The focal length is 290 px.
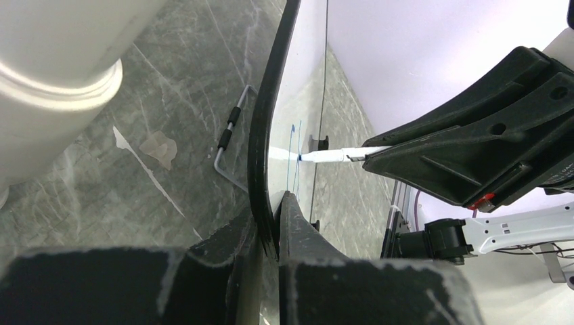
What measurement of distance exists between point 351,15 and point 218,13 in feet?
1.41

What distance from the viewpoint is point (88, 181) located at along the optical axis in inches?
8.72

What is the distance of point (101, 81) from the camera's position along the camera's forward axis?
7.1 cm

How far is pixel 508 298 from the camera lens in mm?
1037

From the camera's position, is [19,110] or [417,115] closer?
[19,110]

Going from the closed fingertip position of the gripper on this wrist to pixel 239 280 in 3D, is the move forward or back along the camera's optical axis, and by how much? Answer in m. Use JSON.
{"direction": "back", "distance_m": 0.099}

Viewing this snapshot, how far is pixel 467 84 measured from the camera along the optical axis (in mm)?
692

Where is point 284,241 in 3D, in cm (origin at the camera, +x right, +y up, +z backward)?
(0.0, -2.3, -8.6)

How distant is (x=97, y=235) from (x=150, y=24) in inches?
8.94

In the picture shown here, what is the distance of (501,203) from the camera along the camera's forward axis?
0.668 ft

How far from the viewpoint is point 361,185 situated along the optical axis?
0.61 m

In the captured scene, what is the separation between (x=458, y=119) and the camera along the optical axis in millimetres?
196

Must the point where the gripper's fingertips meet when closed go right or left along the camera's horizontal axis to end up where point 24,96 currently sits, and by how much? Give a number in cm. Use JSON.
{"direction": "left", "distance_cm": 4.7}

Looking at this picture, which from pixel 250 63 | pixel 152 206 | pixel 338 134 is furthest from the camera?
pixel 338 134

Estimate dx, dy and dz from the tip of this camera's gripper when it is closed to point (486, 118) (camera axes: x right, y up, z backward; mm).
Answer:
(131, 46, -32)

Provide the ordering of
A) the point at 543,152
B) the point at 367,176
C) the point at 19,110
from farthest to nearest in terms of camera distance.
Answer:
the point at 367,176 > the point at 543,152 > the point at 19,110

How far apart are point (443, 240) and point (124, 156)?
1.833 ft

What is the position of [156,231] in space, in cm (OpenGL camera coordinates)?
(-11.1, -5.8, -25.0)

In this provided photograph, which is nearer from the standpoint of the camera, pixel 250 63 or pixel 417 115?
pixel 250 63

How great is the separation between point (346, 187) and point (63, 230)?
442 millimetres

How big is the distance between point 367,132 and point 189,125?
531 mm

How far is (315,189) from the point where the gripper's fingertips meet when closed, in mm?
326

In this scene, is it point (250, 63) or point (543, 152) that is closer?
point (543, 152)

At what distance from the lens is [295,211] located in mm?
115

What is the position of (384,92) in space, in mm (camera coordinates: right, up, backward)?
(263, 192, -777)

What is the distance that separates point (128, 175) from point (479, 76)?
0.76 metres

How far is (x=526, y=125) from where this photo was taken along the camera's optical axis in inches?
6.55
